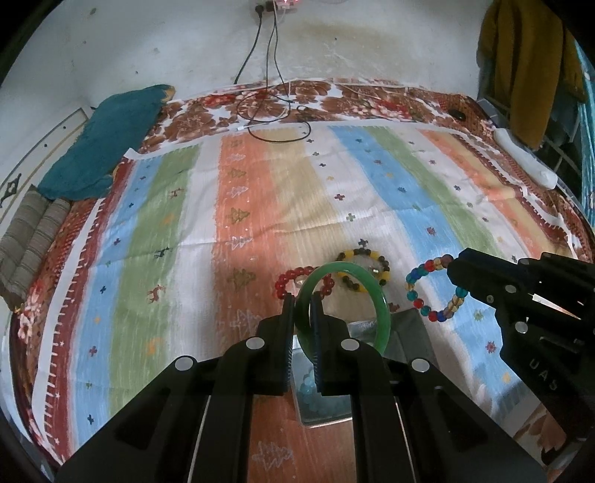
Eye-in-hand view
(1) What's the straight distance from the spot at pixel (294, 143) over to the spot at pixel (455, 172), in metres? Reply in plain English.
Solution: The vector from the spot at pixel (294, 143) to the spot at pixel (455, 172) has a length of 0.448 meters.
(2) please estimate depth for the spot at pixel (425, 349)
Measure in metres. Reply in plain English.
Solution: From the look of it, the spot at pixel (425, 349) is 0.193 meters from the camera.
(3) Who is nearer to the camera, the spot at pixel (469, 323) or the spot at pixel (455, 172)? Reply in plain English.
Solution: Comparing how far the spot at pixel (469, 323) and the spot at pixel (455, 172) are from the camera, the nearer is the spot at pixel (469, 323).
(4) Identify the one closer to the camera: the spot at pixel (419, 167) or the spot at pixel (492, 313). Reply in plain English.
Solution: Between the spot at pixel (492, 313) and the spot at pixel (419, 167), the nearer to the camera turns out to be the spot at pixel (492, 313).
(5) Farther one, the spot at pixel (415, 258) or the spot at pixel (294, 143)? Reply in plain English.
Solution: Of the two, the spot at pixel (415, 258) and the spot at pixel (294, 143), the farther is the spot at pixel (294, 143).
(6) Taking depth into account, what's the distance between the spot at pixel (425, 349) and the spot at pixel (419, 167), in metres? Reply in plain English.
Solution: The estimated distance from the spot at pixel (419, 167) to the spot at pixel (425, 349) is 0.466 meters.
